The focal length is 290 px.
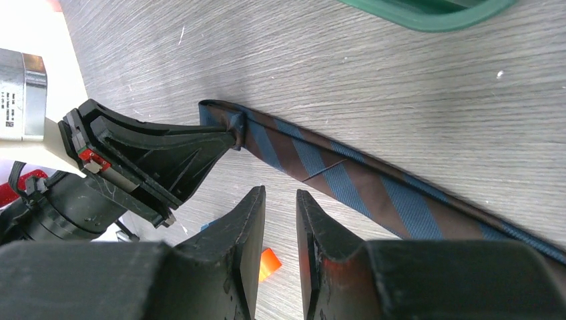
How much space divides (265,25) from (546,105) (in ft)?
0.656

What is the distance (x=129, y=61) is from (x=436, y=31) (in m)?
0.462

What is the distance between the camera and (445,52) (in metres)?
0.165

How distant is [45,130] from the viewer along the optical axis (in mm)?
186

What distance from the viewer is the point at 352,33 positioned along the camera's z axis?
0.198 meters

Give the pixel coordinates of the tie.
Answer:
[348,181]

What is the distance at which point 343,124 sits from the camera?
0.222m

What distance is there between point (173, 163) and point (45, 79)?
0.104m

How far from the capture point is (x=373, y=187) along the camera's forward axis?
208 millimetres

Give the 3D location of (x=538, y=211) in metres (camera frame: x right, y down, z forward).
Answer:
(0.138, 0.028, 0.156)

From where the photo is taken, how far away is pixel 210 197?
1.266 ft

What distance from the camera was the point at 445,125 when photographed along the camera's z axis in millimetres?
175

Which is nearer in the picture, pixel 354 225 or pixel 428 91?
pixel 428 91

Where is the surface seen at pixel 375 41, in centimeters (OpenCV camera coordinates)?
(6.0, -7.9, 18.9)

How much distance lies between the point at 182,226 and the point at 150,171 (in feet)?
0.868

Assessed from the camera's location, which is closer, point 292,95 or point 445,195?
point 445,195

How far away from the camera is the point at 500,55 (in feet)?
0.489

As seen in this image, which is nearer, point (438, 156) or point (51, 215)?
point (438, 156)
